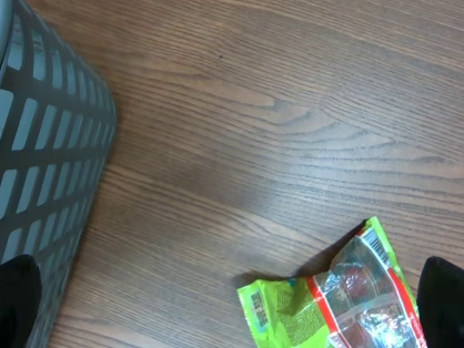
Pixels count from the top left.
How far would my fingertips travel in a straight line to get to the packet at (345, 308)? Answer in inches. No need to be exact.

The packet at (345, 308) is 12 in away.

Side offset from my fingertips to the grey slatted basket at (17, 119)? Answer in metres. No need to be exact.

I'd say 0.09 m left.

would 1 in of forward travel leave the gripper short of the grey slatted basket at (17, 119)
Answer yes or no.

Yes

